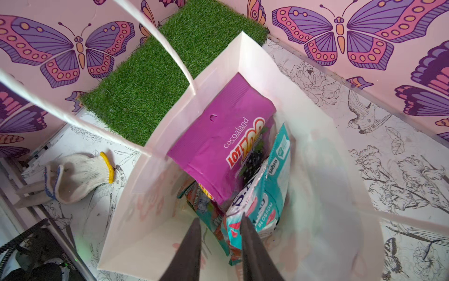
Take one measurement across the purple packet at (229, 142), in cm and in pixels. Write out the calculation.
True span: about 12.1 cm
Opposite edges: (196, 181), (268, 99)
Span in the image = sqrt((268 - 196)^2 + (181 - 99)^2) = 109 px
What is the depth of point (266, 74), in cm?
17.1
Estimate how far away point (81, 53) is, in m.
0.409
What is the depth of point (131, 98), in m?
0.431
